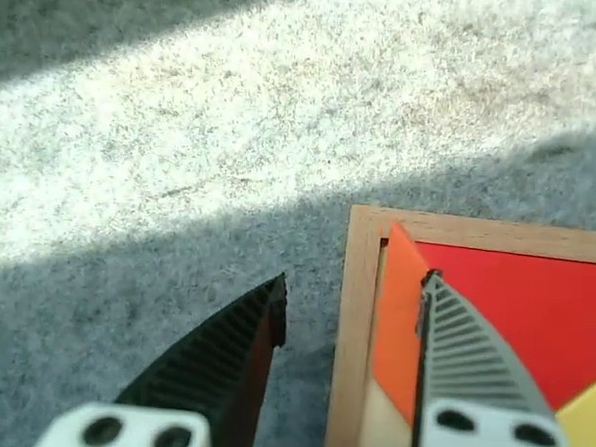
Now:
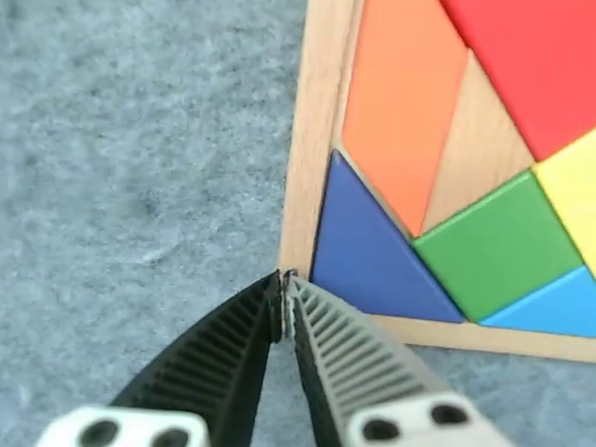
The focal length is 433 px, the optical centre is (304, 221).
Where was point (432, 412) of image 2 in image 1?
on the gripper
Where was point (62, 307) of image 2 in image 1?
out of view
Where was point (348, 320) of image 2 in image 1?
on the gripper
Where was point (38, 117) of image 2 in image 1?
hidden
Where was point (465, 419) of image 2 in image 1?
on the gripper
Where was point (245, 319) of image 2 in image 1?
on the gripper
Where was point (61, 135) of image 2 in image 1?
hidden
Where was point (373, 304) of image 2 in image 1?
out of view
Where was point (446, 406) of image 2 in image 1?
on the gripper
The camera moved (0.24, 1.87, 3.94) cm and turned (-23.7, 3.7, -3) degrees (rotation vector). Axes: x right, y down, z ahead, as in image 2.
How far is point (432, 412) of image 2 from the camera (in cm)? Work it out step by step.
Same point in image 1: it moves with the camera, so can't triangulate
Estimated depth ≈ 7.5 cm
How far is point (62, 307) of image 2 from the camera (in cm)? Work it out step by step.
Same point in image 1: out of view, so can't triangulate
Estimated depth ≈ 14.4 cm
